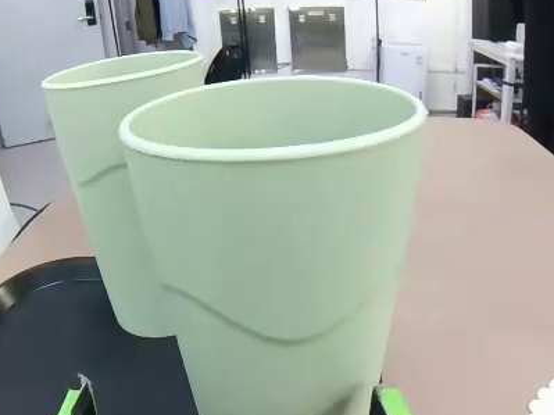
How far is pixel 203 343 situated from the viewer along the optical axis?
5.51 inches

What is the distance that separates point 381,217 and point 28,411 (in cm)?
22.0

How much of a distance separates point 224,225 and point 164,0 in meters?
3.752

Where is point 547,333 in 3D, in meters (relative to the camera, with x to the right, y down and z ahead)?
(0.173, 0.075, 0.281)

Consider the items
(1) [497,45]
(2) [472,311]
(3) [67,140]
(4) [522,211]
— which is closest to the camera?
(3) [67,140]

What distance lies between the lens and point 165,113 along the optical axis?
15.7cm

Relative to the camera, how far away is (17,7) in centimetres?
349.1

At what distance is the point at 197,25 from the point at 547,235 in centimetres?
361.6

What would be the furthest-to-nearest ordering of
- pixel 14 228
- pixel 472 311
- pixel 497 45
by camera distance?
pixel 497 45 > pixel 14 228 > pixel 472 311

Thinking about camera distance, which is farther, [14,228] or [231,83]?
[14,228]

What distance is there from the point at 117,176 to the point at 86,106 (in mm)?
39

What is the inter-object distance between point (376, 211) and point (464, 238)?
0.309 metres

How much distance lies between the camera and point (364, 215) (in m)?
0.115

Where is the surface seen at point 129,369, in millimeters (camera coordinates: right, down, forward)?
(-82, 91, 263)

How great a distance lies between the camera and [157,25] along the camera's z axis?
3505 mm

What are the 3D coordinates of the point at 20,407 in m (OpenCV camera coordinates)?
(-0.139, 0.107, 0.234)

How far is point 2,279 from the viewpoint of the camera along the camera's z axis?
359 mm

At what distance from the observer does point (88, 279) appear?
0.351 meters

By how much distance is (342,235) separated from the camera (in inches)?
4.50

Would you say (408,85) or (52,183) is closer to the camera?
(52,183)

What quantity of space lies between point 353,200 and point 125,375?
0.202 metres

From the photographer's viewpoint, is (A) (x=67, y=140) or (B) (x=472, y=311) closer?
(A) (x=67, y=140)

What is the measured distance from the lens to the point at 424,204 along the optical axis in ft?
1.491
